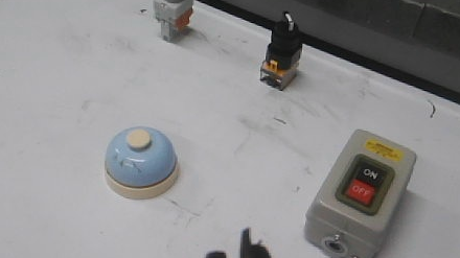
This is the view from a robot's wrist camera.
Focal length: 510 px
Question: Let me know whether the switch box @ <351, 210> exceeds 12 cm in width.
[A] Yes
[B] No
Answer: B

